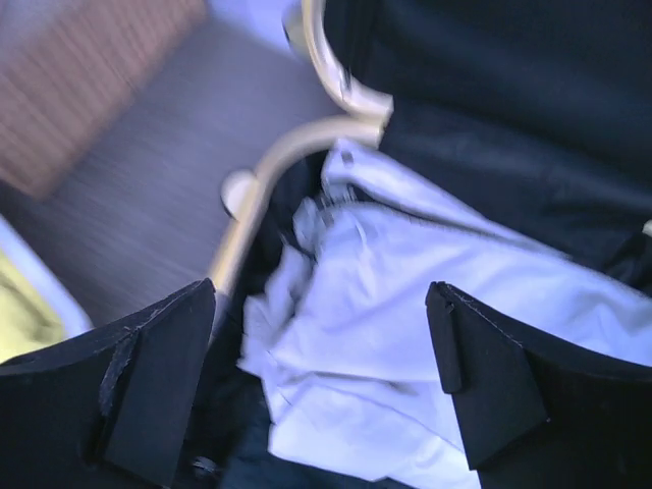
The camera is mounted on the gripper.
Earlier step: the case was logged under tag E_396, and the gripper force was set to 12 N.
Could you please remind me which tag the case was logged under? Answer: Tag E_396
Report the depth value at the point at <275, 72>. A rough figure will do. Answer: 52 centimetres
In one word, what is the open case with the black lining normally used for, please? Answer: Travel
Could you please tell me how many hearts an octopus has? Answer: Three hearts
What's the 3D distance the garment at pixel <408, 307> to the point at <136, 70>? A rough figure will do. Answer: 44 centimetres
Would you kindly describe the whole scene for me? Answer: An open suitcase with a black lining and a pale rim lies on a greyish floor, with a crumpled, pale bluish-white garment inside it. Two dark gripper fingers reach in from the lower left and lower right. A brown, box-like object and something yellow and white are blurred at the left.
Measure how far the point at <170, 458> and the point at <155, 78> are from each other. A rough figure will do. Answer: 51 centimetres
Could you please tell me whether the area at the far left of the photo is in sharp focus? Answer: No, the far left of the photo looks blurry.
